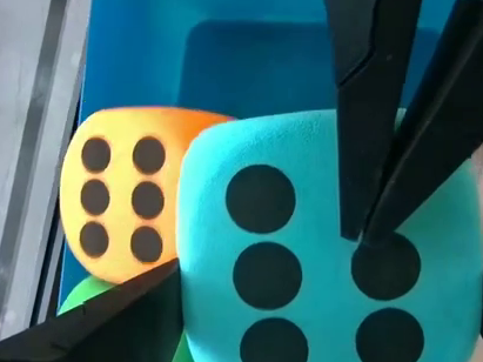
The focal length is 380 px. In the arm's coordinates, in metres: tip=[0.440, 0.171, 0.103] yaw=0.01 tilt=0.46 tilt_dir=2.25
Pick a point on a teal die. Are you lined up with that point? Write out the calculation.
Teal die: at (333, 323)
Where the gripper would land: (331, 270)
Offset right in the picture ≈ 0.004 m
Offset up in the picture ≈ -0.011 m
Picture right, in the arm's axes = (cos(yaw), sin(yaw)) = (cos(0.01), sin(0.01)) = (1.000, 0.010)
Picture up, in the arm's axes = (-sin(yaw), cos(yaw)) = (-0.010, 1.000)
Move = offset right * picture right + offset up * picture up = 0.004 * (1.000, 0.010) + (-0.011) * (-0.010, 1.000) = (0.004, -0.011) m
Target = tip + move = (0.440, 0.171) + (0.004, -0.011) = (0.444, 0.160) m
Length of the move = sqrt(0.004^2 + (-0.011)^2) = 0.012 m
Lined up (within 0.02 m)? 0.012 < 0.02, so yes
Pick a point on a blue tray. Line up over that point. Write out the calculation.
Blue tray: at (215, 49)
Where the gripper would land: (331, 270)
Offset right in the picture ≈ -0.098 m
Offset up in the picture ≈ 0.119 m
Picture right, in the arm's axes = (cos(yaw), sin(yaw)) = (cos(0.01), sin(0.01)) = (1.000, 0.010)
Picture up, in the arm's axes = (-sin(yaw), cos(yaw)) = (-0.010, 1.000)
Move = offset right * picture right + offset up * picture up = -0.098 * (1.000, 0.010) + 0.119 * (-0.010, 1.000) = (-0.099, 0.118) m
Target = tip + move = (0.440, 0.171) + (-0.099, 0.118) = (0.341, 0.289) m
Length of the move = sqrt((-0.099)^2 + 0.118^2) = 0.154 m
Already lined up (within 0.02 m)? 0.154 >= 0.02, so no
